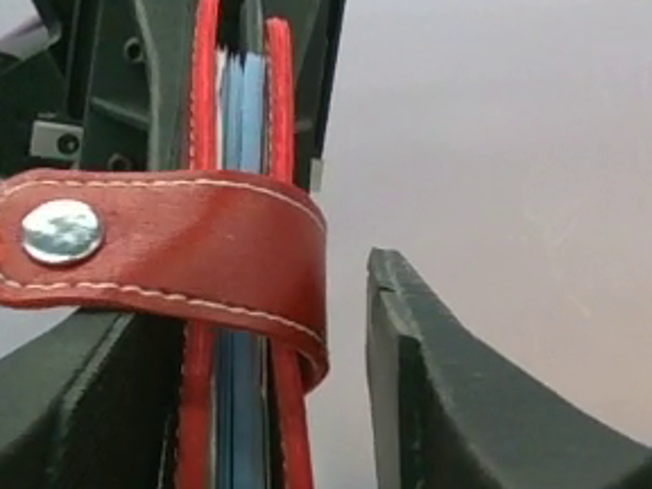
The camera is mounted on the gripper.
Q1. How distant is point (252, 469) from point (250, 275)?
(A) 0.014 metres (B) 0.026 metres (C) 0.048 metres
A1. (B)

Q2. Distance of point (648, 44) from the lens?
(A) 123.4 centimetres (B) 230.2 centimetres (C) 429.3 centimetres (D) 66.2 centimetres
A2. (D)

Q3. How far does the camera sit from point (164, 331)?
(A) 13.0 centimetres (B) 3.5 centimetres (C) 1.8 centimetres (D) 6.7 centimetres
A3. (A)

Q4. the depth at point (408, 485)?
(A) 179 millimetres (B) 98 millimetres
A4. (B)

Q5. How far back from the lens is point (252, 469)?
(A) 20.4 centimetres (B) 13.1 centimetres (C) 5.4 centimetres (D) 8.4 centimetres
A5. (B)

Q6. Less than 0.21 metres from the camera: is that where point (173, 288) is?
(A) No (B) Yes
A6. (B)

